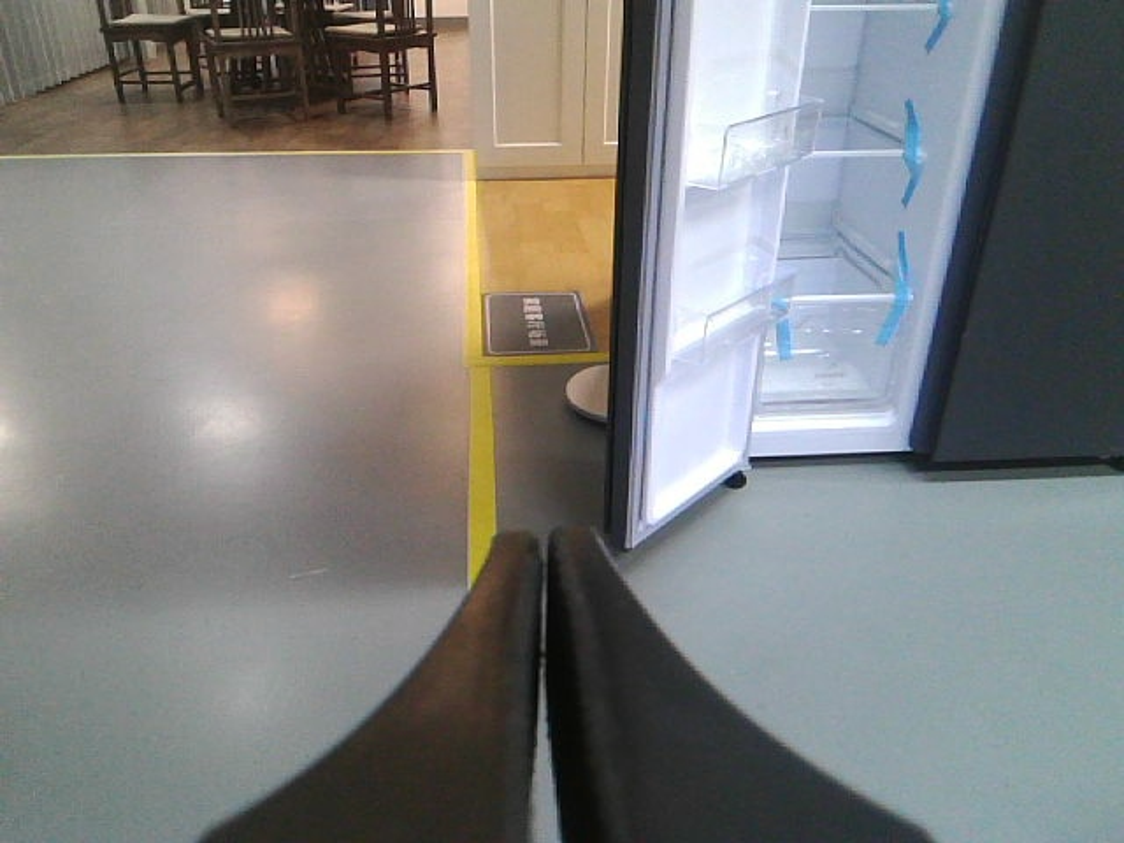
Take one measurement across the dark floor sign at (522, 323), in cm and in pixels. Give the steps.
Physical size: about 28.3 cm
Edges: (485, 324), (585, 322)
Size in pixels = sqrt((585 - 485)^2 + (324 - 322)^2) = 100 px
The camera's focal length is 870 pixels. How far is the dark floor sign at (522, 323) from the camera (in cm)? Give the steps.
Depth = focal length * physical size / size in pixels = 870 * 28.3 / 100 = 246.2 cm
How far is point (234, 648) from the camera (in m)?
1.359
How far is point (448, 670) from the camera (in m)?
0.085
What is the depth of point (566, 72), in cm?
380.9
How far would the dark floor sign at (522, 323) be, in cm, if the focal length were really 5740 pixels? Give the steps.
Depth = focal length * physical size / size in pixels = 5740 * 28.3 / 100 = 1624.4 cm
